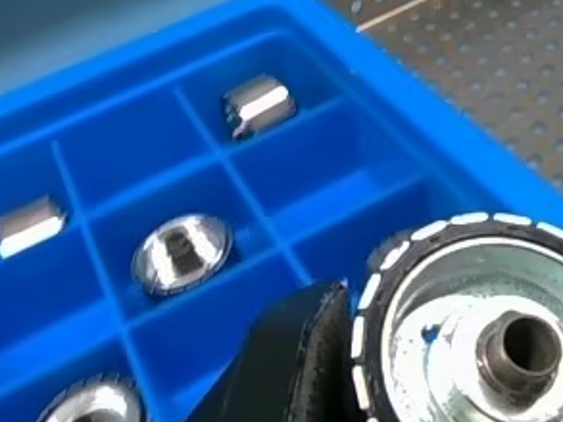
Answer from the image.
When you look at this photo, can you tell me which of the two, the spot at (x=81, y=139) or the spot at (x=417, y=281), is positioned farther away from the camera that took it?
The spot at (x=81, y=139).
When you look at this photo, can you tell me which of the two, the spot at (x=260, y=384) or the spot at (x=168, y=221), is positioned farther away from the camera that took it?
The spot at (x=168, y=221).
When you look at this photo, can you tell me which of the two, the spot at (x=352, y=378) or the spot at (x=314, y=77), is positioned farther away from the camera that took it?
The spot at (x=314, y=77).
What distance separates the spot at (x=214, y=140) from the camera?
0.272 meters.
